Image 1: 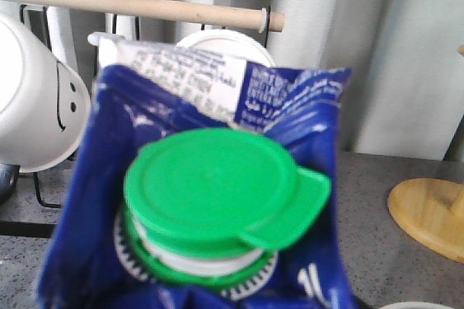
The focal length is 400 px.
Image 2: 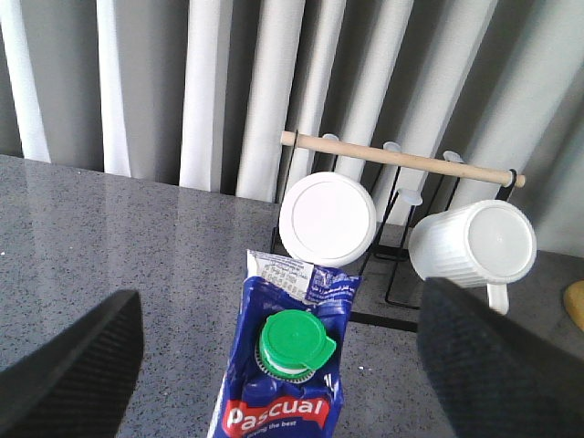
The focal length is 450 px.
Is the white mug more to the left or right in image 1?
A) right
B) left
B
